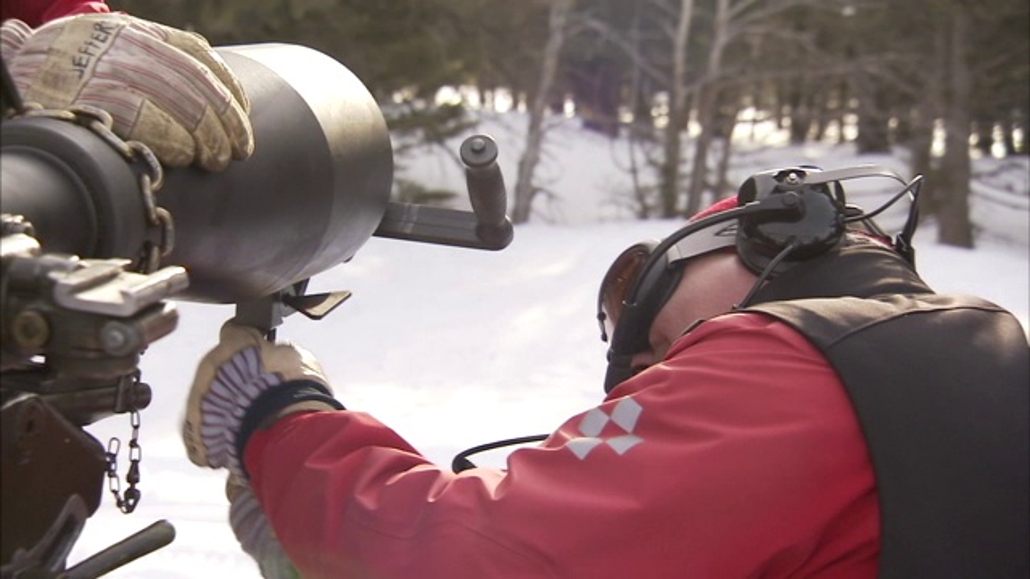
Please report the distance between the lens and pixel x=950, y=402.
1.65 metres.
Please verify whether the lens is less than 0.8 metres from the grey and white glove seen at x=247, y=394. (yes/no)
No.
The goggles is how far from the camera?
1.91 metres.
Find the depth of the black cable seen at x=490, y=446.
2.06 metres.
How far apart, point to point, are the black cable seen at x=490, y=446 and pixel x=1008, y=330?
0.55 metres.
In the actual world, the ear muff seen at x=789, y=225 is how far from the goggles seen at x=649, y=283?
0.15 metres.
